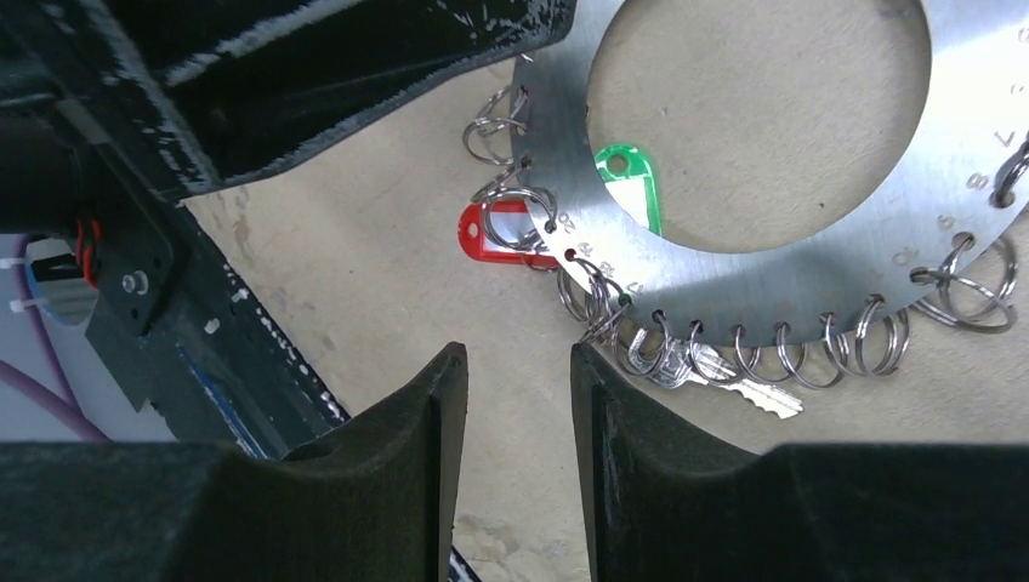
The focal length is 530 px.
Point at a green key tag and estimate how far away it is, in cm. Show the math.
Position in the image: (623, 160)
Edges: (613, 144), (662, 232)
Apparent span = sqrt((662 - 613)**2 + (232 - 144)**2) = 101 px
Real span ~ 3.2 cm
Distance = focal length * real span / apparent span = 530 * 3.2 / 101 = 16.8 cm
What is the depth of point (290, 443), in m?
0.258
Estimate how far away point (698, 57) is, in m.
0.154
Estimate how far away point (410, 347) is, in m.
0.220
